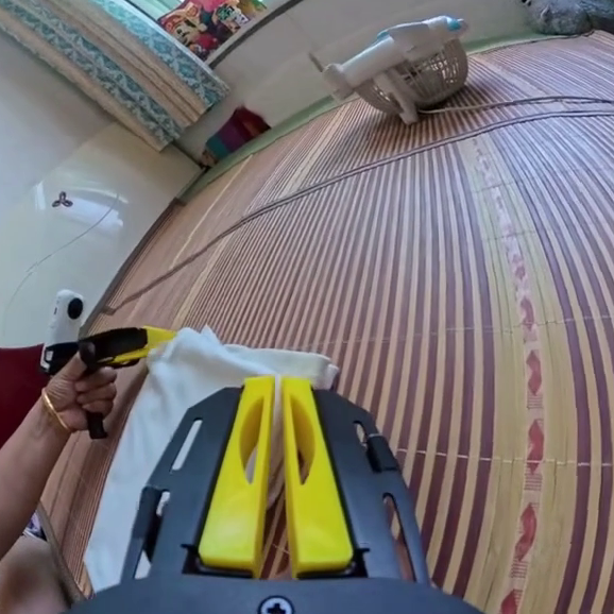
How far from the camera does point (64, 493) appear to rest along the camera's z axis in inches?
14.83

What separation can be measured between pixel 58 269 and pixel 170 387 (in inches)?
44.88

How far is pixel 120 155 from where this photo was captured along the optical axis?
51.76 inches

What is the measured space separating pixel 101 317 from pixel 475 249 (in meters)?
1.270

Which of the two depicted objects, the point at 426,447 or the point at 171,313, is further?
the point at 171,313

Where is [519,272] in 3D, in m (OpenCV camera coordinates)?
(0.138, -0.030, 0.171)

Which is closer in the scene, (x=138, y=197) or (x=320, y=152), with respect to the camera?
(x=320, y=152)

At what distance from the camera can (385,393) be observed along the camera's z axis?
0.579 feet

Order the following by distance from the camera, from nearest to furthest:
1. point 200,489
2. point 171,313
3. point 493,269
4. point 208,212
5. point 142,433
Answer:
1. point 200,489
2. point 493,269
3. point 142,433
4. point 171,313
5. point 208,212

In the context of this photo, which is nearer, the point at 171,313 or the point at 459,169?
the point at 459,169

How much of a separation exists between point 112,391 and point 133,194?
1.348 meters

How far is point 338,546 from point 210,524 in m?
0.030

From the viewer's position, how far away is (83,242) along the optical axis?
3.541 ft

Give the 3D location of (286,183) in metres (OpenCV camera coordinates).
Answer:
(-0.036, -0.248, 0.582)

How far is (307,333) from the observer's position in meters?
0.259

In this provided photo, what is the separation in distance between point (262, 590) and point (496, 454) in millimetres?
129

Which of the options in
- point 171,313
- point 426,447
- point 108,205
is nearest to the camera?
point 426,447

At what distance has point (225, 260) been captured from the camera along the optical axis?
491 mm

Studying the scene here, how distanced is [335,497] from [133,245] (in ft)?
4.833

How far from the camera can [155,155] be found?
1.461 meters

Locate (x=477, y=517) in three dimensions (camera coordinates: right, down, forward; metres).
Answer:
(0.082, 0.089, 0.100)

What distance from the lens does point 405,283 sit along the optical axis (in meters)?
0.228

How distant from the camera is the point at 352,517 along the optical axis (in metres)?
0.058
